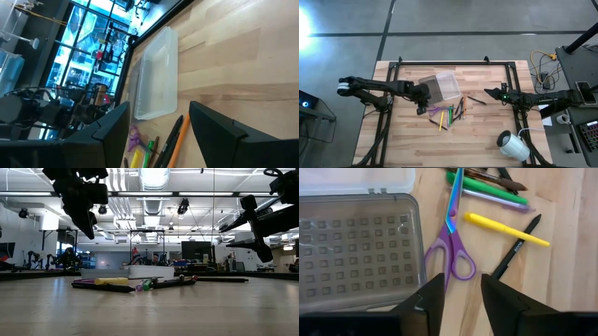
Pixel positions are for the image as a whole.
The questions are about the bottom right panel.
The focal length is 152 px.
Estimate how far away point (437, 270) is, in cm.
21.4
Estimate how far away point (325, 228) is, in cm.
19.1
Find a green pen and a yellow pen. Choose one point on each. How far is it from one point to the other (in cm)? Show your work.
Green pen: at (486, 187), depth ≈ 22.8 cm
Yellow pen: at (504, 229), depth ≈ 22.5 cm
Difference in the image plane ≈ 7.0 cm
Depth difference = 22.8 − 22.5 = 0.3 cm
Total distance = √(difference in the image plane² + depth difference²) = √(7.0² + 0.3²) = 7.0 cm
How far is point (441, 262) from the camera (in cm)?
21.6
